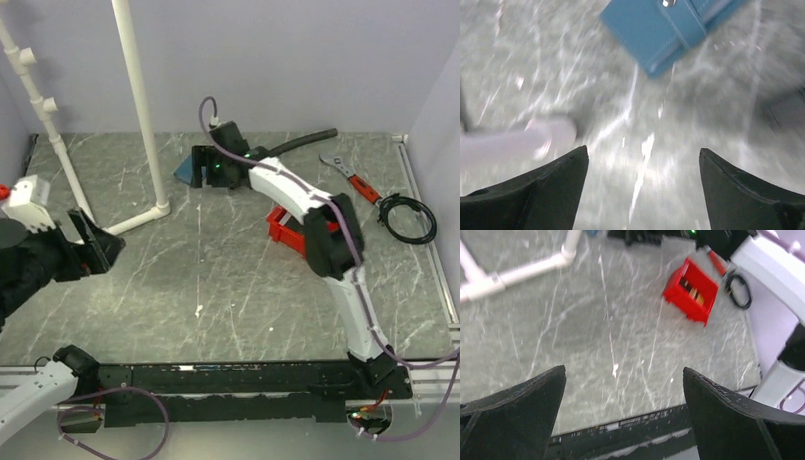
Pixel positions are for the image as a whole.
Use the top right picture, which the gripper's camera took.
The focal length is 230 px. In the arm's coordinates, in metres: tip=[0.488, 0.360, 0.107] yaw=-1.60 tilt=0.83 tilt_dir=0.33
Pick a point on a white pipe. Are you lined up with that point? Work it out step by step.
White pipe: pixel (495, 145)
Spot straight below the gripper: (675, 134)
Offset right in the picture ≈ -0.122 m
Offset up in the picture ≈ -0.002 m
Picture right, in the arm's axes = (cos(yaw), sin(yaw)) = (cos(-1.60), sin(-1.60)) = (-0.029, -1.000)
Picture up, in the arm's axes = (-sin(yaw), cos(yaw)) = (1.000, -0.029)
Move = offset right * picture right + offset up * picture up = -0.122 * (-0.029, -1.000) + (-0.002) * (1.000, -0.029) = (0.002, 0.122) m
Target = tip + move = (0.488, 0.360) + (0.002, 0.122) = (0.490, 0.482) m
Distance to move = sqrt(0.002^2 + 0.122^2) = 0.122 m
Lined up (within 0.02 m)? 0.122 >= 0.02, so no
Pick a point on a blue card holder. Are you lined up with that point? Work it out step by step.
Blue card holder: pixel (664, 28)
Spot straight below the gripper: (675, 134)
Offset right in the picture ≈ -0.005 m
Offset up in the picture ≈ 0.096 m
Picture right, in the arm's axes = (cos(yaw), sin(yaw)) = (cos(-1.60), sin(-1.60)) = (-0.029, -1.000)
Picture up, in the arm's axes = (-sin(yaw), cos(yaw)) = (1.000, -0.029)
Move = offset right * picture right + offset up * picture up = -0.005 * (-0.029, -1.000) + 0.096 * (1.000, -0.029) = (0.096, 0.002) m
Target = tip + move = (0.488, 0.360) + (0.096, 0.002) = (0.584, 0.362) m
Distance to move = sqrt(0.096^2 + 0.002^2) = 0.096 m
Lined up (within 0.02 m)? 0.096 >= 0.02, so no
